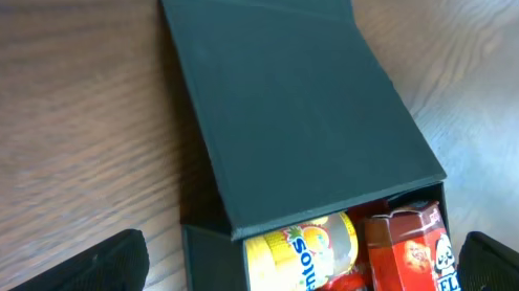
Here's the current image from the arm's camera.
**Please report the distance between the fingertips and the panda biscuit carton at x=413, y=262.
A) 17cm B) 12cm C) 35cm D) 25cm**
A) 17cm

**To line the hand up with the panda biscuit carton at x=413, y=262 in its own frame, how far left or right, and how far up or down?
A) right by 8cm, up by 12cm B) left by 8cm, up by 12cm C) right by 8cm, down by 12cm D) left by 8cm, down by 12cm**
C) right by 8cm, down by 12cm

